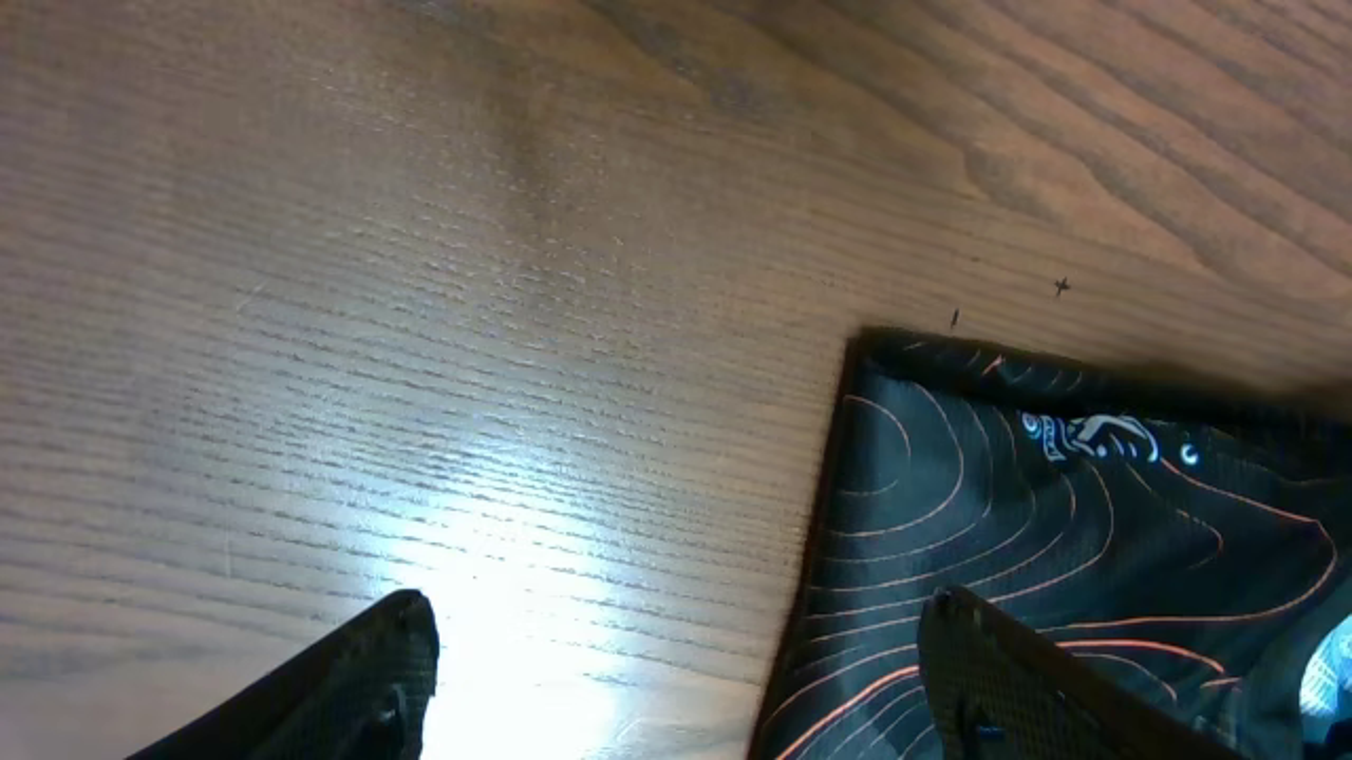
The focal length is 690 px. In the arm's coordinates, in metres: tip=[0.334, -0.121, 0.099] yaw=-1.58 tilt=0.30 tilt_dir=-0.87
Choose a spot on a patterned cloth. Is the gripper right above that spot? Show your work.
Patterned cloth: at (1129, 505)
Spot straight below the gripper: (592, 401)
Error right in the image ~ 0.193 m
Error up in the image ~ -0.050 m
Image right, in the arm's axes = (cos(yaw), sin(yaw)) = (cos(-1.58), sin(-1.58)) = (-0.009, -1.000)
Image up, in the arm's axes = (-sin(yaw), cos(yaw)) = (1.000, -0.009)
Move = error right * image right + error up * image up = 0.193 * (-0.009, -1.000) + (-0.050) * (1.000, -0.009) = (-0.052, -0.193) m
New position = tip + move = (0.334, -0.121) + (-0.052, -0.193) = (0.282, -0.314) m
Length of the move = sqrt((-0.052)**2 + (-0.193)**2) = 0.200 m
Lined up (within 0.02 m)? 0.200 >= 0.02, so no
